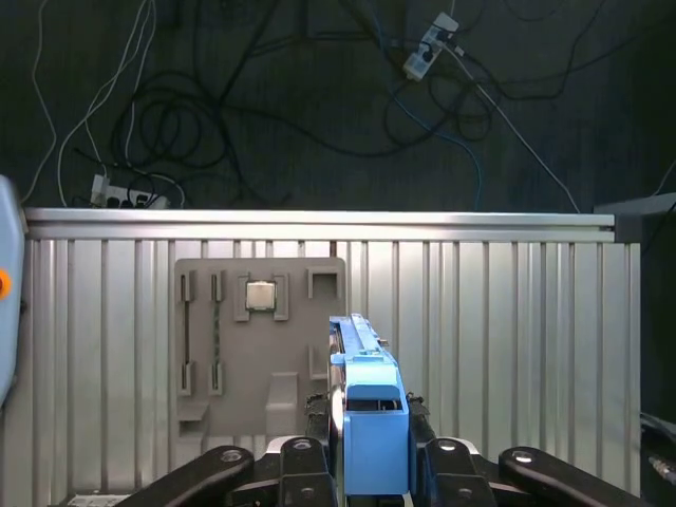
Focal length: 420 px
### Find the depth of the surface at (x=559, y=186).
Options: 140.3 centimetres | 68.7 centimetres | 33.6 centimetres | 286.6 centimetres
140.3 centimetres

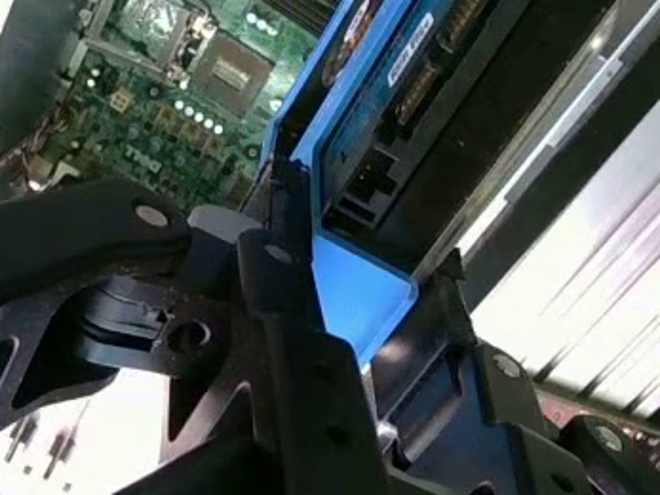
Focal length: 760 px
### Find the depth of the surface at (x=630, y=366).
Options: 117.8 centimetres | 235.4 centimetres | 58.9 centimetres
58.9 centimetres

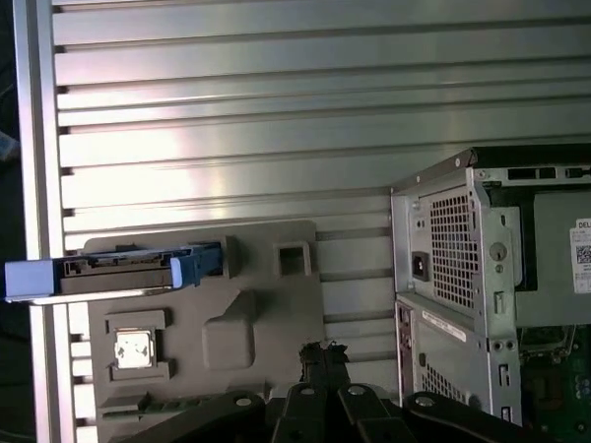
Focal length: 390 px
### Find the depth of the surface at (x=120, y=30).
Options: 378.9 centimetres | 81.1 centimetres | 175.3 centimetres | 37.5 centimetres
37.5 centimetres

